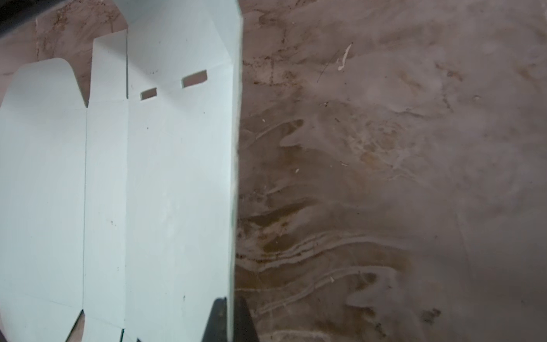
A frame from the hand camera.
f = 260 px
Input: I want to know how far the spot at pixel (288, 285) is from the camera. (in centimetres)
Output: approximately 16.1 centimeters
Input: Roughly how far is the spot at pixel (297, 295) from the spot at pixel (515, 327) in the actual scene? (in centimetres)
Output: approximately 9.8 centimeters
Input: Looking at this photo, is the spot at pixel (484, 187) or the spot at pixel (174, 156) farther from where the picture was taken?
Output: the spot at pixel (484, 187)
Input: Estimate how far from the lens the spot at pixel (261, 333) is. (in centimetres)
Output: approximately 15.8 centimeters
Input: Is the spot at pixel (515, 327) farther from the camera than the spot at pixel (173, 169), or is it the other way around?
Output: the spot at pixel (515, 327)
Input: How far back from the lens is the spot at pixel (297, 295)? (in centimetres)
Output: approximately 15.9 centimeters
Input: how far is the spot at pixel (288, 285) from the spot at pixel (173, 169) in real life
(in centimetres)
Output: approximately 9.4 centimeters
